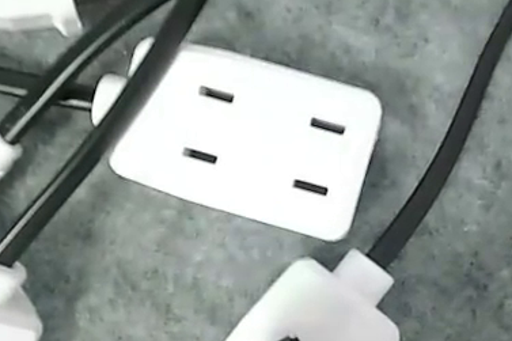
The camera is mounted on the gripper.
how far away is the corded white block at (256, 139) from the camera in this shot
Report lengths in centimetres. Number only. 11.5
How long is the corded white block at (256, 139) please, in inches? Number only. 1.7
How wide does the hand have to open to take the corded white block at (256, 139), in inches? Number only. 1.1
